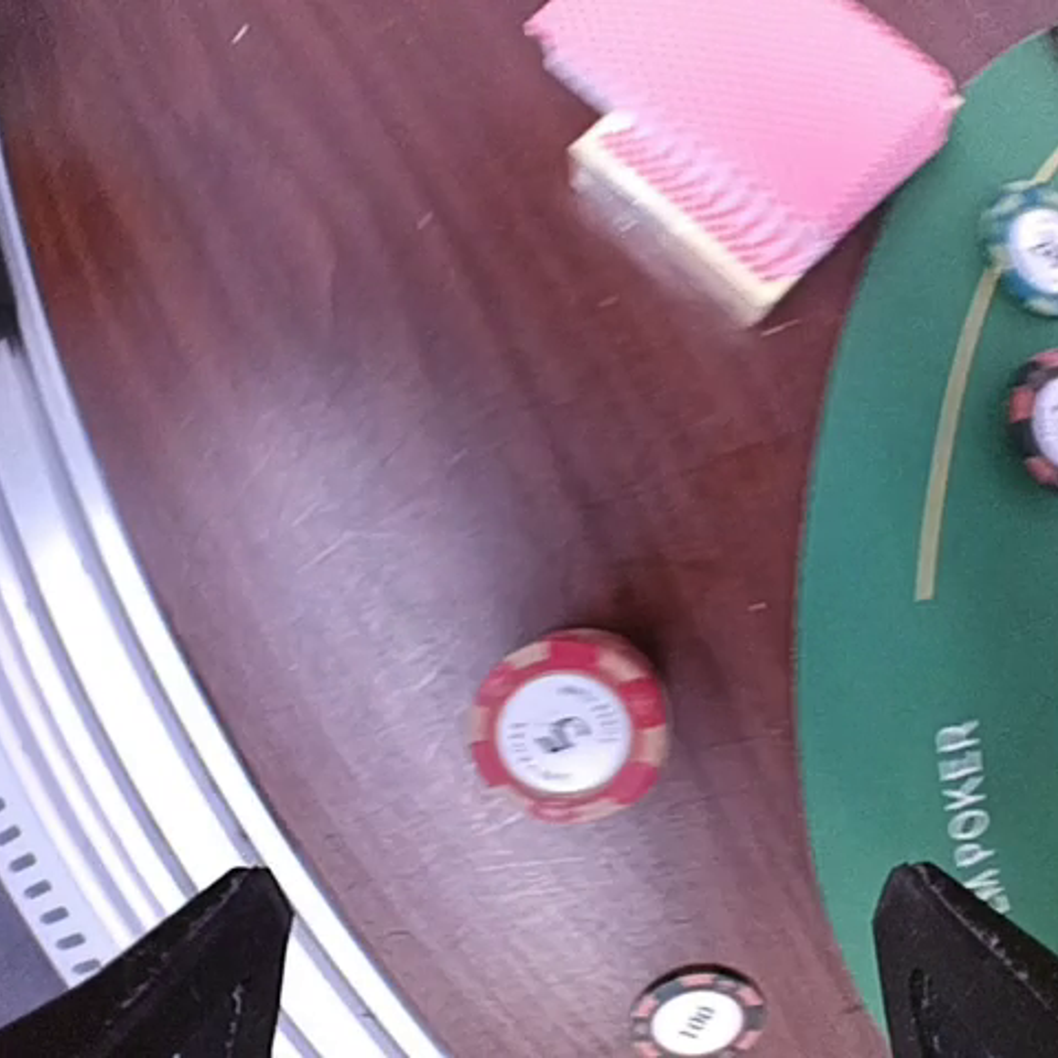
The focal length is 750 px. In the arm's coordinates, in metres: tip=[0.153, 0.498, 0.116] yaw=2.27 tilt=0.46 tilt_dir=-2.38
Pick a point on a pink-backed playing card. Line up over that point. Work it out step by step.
Pink-backed playing card: pixel (776, 115)
Spot straight below the gripper: (591, 798)
Offset right in the image: about 0.048 m
Offset up in the image: about 0.154 m
Image right, in the arm's axes = (cos(yaw), sin(yaw)) = (cos(2.27), sin(2.27)) = (-0.644, 0.765)
Image up, in the arm's axes = (-sin(yaw), cos(yaw)) = (-0.765, -0.644)
Move = offset right * image right + offset up * image up = 0.048 * (-0.644, 0.765) + 0.154 * (-0.765, -0.644) = (-0.149, -0.062) m
New position = tip + move = (0.153, 0.498) + (-0.149, -0.062) = (0.004, 0.436) m
Distance to move = sqrt((-0.149)^2 + (-0.062)^2) = 0.161 m
Lined up already (within 0.02 m)? 0.161 >= 0.02, so no
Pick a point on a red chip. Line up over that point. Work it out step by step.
Red chip: pixel (571, 710)
Spot straight below the gripper: (591, 798)
Offset right in the image: about -0.003 m
Offset up in the image: about 0.020 m
Image right, in the arm's axes = (cos(yaw), sin(yaw)) = (cos(2.27), sin(2.27)) = (-0.644, 0.765)
Image up, in the arm's axes = (-sin(yaw), cos(yaw)) = (-0.765, -0.644)
Move = offset right * image right + offset up * image up = -0.003 * (-0.644, 0.765) + 0.020 * (-0.765, -0.644) = (-0.013, -0.015) m
New position = tip + move = (0.153, 0.498) + (-0.013, -0.015) = (0.140, 0.483) m
Distance to move = sqrt((-0.013)^2 + (-0.015)^2) = 0.01985 m
Lined up already (within 0.02 m)? 0.01985 < 0.02, so yes
